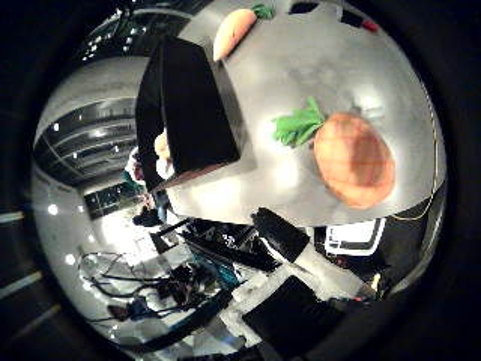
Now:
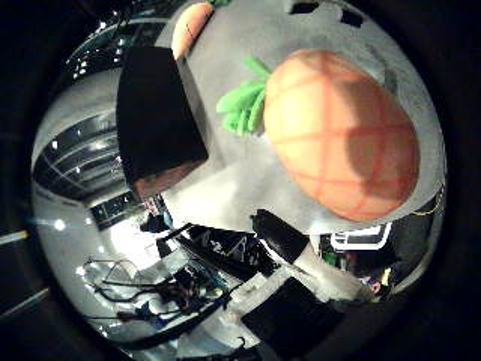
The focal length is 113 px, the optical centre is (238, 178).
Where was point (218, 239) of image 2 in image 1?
[232, 234]
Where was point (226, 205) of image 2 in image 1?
[249, 201]
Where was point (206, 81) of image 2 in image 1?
[245, 90]
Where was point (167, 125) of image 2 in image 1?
[207, 124]
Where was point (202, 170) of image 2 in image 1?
[228, 169]
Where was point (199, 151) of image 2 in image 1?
[232, 151]
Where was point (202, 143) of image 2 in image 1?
[234, 145]
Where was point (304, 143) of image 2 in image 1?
[342, 165]
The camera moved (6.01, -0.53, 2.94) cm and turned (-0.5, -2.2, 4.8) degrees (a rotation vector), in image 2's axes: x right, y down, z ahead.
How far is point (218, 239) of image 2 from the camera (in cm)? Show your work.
In image 1: (232, 234)
Lens distortion: too large to triangulate
Estimated depth: about 29.6 cm
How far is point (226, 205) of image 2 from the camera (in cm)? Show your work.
In image 1: (249, 201)
Lens distortion: small
Without the rotation = (249, 201) rotated by (0.5, 2.2, -4.8) degrees = (255, 199)
Parallax in x = 255 - 226 = 29 px
Pixels from centre = 255 - 238 = 17 px
Depth = (focal length * move right - pixels from centre * move ahead) / parallax = (113 * 6.01 - 17 * 2.94) / 29 = (679.13 - 49.98) / 29 = 629.15 / 29 = 21.7 cm
